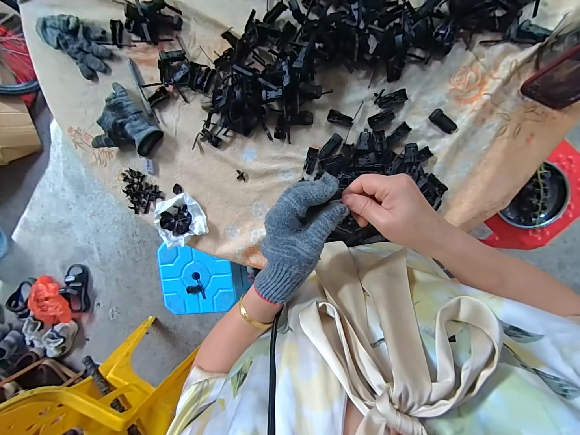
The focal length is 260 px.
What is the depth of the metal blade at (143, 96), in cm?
51.8
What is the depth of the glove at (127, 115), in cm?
51.1
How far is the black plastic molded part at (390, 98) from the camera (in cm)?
45.6
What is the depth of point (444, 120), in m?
0.445
